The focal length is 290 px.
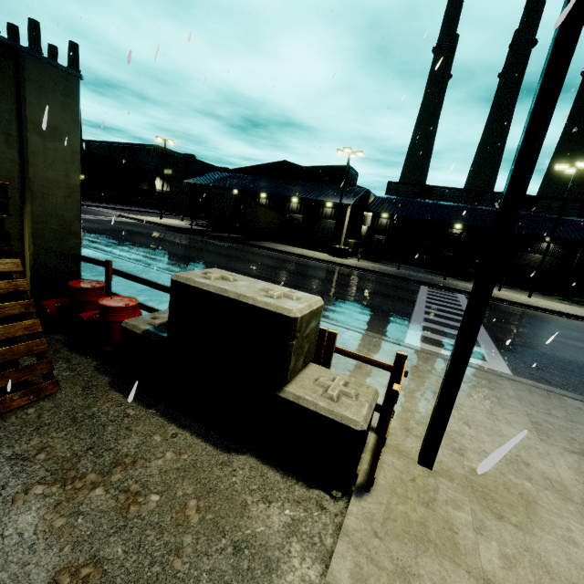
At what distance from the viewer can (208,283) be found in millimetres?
3818

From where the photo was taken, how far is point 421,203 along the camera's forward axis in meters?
38.2

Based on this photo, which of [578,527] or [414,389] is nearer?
[578,527]

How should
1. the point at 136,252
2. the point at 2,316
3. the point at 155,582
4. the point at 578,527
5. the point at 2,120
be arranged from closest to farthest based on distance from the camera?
the point at 155,582 < the point at 578,527 < the point at 2,316 < the point at 2,120 < the point at 136,252

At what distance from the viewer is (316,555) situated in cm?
272

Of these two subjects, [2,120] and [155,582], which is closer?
[155,582]

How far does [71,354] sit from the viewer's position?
17.1ft

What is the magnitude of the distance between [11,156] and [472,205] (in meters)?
44.7

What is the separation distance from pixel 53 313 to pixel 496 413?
8676 millimetres

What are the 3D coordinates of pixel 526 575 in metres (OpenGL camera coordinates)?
(2.18, -2.63, -2.71)

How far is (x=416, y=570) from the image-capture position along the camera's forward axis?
8.52ft

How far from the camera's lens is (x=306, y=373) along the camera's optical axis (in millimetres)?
3973

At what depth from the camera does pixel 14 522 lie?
2.57 meters

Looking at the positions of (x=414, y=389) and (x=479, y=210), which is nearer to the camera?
(x=414, y=389)

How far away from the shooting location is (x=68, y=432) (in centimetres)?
358

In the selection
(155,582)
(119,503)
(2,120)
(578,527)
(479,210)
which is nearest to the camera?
(155,582)

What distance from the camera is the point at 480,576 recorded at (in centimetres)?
264

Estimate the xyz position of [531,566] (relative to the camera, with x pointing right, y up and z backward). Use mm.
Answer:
(2301, -2634, -2805)

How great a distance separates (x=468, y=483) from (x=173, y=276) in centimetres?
466

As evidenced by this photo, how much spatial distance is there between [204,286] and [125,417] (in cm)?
212

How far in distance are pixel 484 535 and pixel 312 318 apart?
114 inches

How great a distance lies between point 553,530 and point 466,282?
28.3 meters

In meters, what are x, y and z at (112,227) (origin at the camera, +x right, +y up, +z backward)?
(-14.96, 5.37, -24.36)
